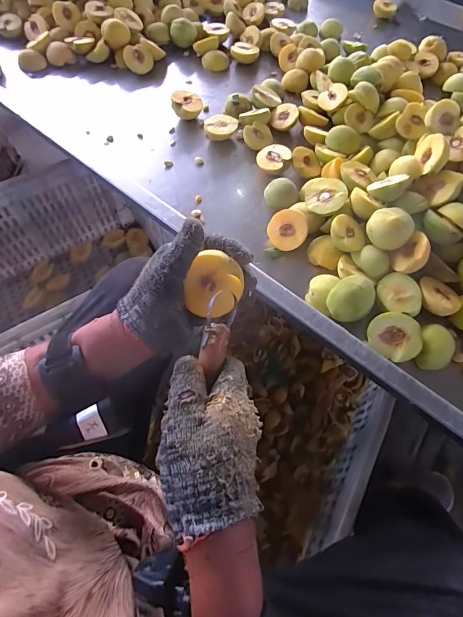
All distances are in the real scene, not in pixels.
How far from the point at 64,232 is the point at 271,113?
2.068ft

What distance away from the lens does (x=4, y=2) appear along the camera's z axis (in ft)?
2.74

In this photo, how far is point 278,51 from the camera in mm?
797

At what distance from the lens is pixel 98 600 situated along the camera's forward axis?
10.98 inches

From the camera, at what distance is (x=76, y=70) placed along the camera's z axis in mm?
784

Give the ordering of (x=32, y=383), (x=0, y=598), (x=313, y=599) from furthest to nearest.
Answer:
(x=313, y=599) → (x=32, y=383) → (x=0, y=598)

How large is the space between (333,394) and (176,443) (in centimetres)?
56.0

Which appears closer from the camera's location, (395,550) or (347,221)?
(395,550)

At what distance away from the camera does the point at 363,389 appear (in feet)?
2.49

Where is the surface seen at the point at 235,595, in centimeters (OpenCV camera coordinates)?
(0.4, 16.4, 23.5)

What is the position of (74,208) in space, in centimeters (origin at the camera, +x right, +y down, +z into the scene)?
(-40.6, -27.2, 94.5)

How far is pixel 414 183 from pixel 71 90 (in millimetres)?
732

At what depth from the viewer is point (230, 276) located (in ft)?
1.02

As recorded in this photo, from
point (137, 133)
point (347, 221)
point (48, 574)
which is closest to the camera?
point (48, 574)

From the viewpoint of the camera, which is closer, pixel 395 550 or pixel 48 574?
pixel 48 574

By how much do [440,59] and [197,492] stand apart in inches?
40.60

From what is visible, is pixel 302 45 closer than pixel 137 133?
No

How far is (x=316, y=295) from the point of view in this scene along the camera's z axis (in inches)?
19.61

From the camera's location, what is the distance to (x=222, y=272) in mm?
312

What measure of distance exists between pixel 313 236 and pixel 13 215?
2.368 feet

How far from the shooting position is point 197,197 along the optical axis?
606 millimetres

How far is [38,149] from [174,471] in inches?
56.86

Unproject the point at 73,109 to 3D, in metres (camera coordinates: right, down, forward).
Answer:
(-0.324, -0.417, 0.717)
